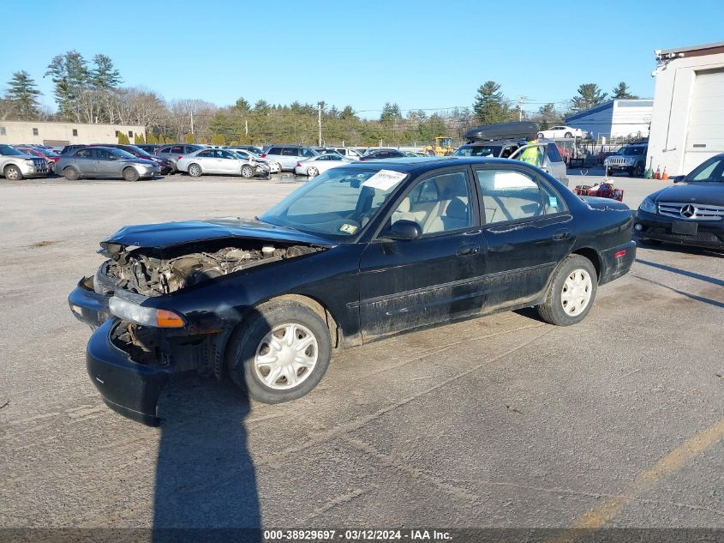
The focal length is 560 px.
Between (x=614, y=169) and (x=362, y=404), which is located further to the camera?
(x=614, y=169)

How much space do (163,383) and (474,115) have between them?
75929mm

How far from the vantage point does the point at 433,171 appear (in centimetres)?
459

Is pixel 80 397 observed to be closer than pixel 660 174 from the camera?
Yes

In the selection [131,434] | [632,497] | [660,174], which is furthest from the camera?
[660,174]

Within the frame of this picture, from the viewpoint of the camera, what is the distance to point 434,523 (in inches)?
102

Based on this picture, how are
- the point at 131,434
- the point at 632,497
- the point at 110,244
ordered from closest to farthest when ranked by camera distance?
1. the point at 632,497
2. the point at 131,434
3. the point at 110,244

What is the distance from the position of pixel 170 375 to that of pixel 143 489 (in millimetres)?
673

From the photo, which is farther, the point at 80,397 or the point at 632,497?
the point at 80,397

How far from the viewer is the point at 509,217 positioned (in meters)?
4.91

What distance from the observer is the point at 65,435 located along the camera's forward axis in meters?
3.33

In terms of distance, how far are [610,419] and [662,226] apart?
6.25 metres

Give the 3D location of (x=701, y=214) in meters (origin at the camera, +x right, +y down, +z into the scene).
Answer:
(5.06, -0.86, 8.34)

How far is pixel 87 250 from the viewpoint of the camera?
8820 mm

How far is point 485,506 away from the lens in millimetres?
2703

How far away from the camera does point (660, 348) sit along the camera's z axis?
15.8ft

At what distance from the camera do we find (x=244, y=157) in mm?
29172

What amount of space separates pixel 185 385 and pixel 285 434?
1.05m

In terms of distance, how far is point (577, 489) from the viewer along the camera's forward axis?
2842 mm

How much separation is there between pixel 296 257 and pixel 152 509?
68.6 inches

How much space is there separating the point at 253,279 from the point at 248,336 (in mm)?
363

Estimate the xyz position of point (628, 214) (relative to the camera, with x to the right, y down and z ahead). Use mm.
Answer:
(2817, -598, 5902)

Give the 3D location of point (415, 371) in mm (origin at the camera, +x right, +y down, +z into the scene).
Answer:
(408, 763, 4289)
